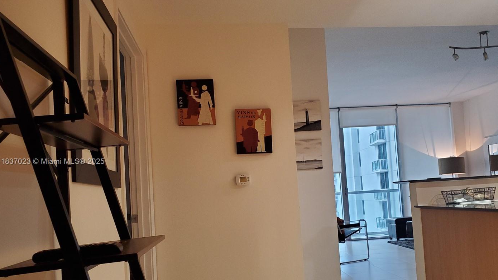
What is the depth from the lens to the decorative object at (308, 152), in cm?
432.0
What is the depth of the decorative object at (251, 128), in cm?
344.7
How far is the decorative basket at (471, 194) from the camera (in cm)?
329.7
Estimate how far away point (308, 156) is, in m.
4.30
